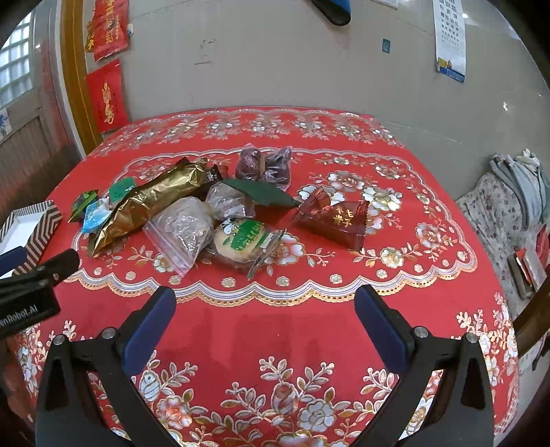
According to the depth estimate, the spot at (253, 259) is 7 inches from the camera.
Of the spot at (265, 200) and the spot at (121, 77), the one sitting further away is the spot at (121, 77).
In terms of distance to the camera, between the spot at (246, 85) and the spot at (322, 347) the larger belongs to the spot at (246, 85).
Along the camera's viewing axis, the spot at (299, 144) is 15 inches out.
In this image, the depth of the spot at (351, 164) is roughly 13 inches.
